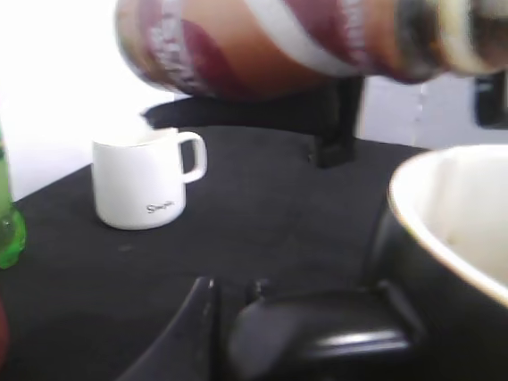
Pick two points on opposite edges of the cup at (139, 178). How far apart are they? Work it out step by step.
Actual size ≈ 11.7 cm
Edges: (93, 178), (199, 178)
Size in pixels = 199 − 93 = 106 px
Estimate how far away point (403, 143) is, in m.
0.64
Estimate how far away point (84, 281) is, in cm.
35.5
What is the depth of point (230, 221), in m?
0.44
